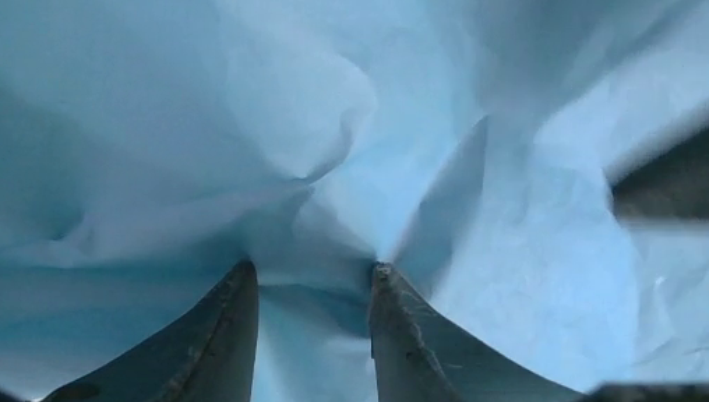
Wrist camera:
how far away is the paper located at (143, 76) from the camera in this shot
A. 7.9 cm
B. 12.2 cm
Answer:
B
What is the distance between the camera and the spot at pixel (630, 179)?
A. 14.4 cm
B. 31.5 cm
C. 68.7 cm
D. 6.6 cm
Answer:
A
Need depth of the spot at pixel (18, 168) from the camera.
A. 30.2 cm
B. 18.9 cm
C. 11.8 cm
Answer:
C
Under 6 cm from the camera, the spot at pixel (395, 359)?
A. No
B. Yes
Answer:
A
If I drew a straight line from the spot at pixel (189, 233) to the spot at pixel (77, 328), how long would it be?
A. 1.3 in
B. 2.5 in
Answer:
A
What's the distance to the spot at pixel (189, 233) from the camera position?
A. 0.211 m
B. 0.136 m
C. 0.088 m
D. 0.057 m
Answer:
B
